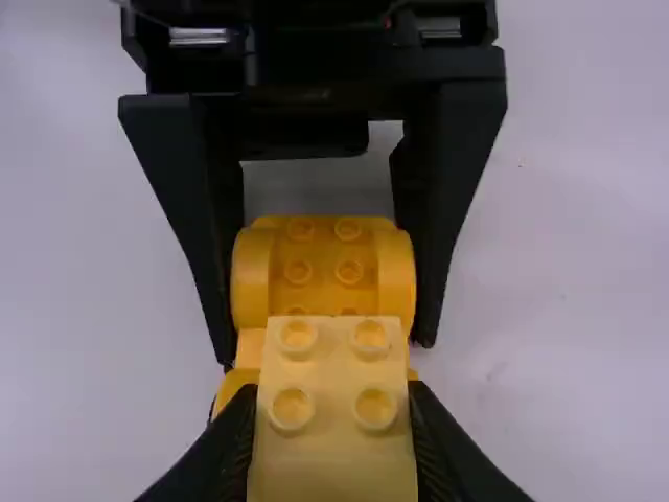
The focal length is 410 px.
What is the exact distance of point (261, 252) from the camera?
11.6 cm

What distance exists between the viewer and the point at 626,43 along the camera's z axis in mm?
229

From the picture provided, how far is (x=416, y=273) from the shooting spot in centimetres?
12.6

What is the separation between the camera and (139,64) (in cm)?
11.1

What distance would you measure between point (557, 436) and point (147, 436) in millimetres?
129

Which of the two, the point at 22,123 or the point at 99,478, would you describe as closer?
the point at 99,478

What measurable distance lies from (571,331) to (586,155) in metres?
0.089

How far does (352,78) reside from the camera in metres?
0.104

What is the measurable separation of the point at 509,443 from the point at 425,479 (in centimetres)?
6.9

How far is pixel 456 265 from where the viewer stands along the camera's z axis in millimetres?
158

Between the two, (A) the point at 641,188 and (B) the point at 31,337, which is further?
(A) the point at 641,188

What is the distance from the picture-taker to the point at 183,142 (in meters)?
0.103

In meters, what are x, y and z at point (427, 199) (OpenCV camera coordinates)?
(0.026, -0.016, 0.116)

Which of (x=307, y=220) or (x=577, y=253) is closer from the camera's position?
(x=307, y=220)

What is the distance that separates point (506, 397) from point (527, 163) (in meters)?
0.105

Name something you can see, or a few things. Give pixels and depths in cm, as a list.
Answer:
- pale yellow block (335,440): 7.9 cm

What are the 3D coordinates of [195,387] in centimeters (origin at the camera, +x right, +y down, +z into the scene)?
(-4.6, 4.3, 13.3)

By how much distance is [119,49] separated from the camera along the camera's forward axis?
0.212 m
